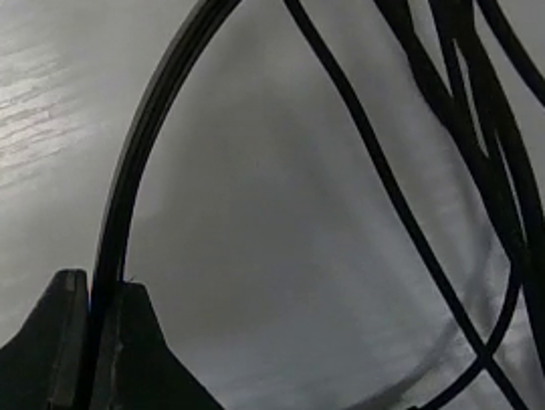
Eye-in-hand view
In this image, the depth of point (188, 299) is roughly 6.9 inches.
Point (539, 360) has a depth from the camera of 7.5 inches.
Point (459, 301) appears at a camera distance of 7.3 inches.
The scene depth at point (509, 81) is 7.1 inches.
Measured from the camera, point (453, 158) is 7.1 inches away.
The vector from point (188, 299) to point (31, 301) has a length of 1.4 inches.
